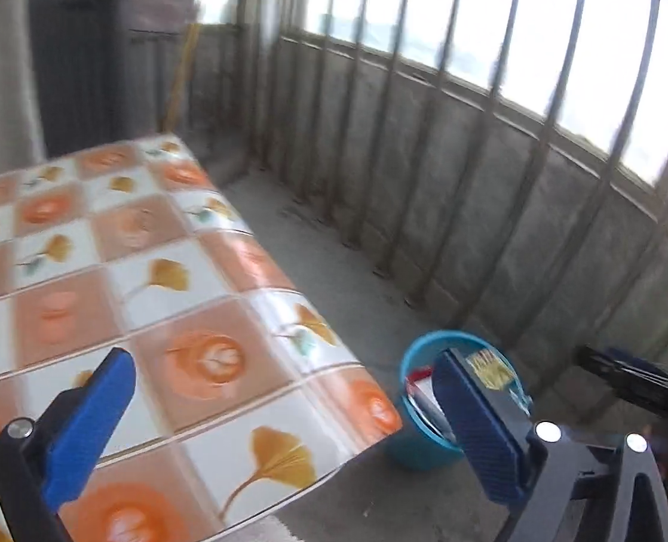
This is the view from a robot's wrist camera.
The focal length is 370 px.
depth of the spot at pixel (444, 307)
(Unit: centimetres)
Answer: About 99.6 centimetres from the camera.
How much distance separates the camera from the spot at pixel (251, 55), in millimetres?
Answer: Maybe 1269 millimetres.
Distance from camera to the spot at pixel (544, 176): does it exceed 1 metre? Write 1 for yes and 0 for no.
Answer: 0
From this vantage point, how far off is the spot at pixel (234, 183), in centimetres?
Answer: The depth is 130.4 centimetres.
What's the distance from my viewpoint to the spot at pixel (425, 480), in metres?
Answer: 0.630 metres, roughly.
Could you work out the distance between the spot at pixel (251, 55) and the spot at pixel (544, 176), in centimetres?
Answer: approx 117.2 centimetres
